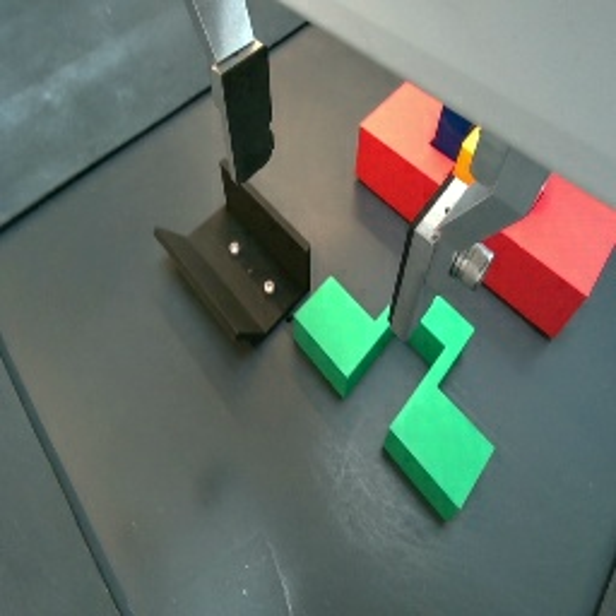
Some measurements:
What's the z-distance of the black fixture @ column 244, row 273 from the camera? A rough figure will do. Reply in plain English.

0.36 m or so.

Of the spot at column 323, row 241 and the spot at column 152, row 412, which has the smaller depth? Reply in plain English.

Should be the spot at column 152, row 412.

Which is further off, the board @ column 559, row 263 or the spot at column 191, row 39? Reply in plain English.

The spot at column 191, row 39 is farther.

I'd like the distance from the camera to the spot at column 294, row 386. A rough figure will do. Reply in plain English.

Looks like 0.32 m.

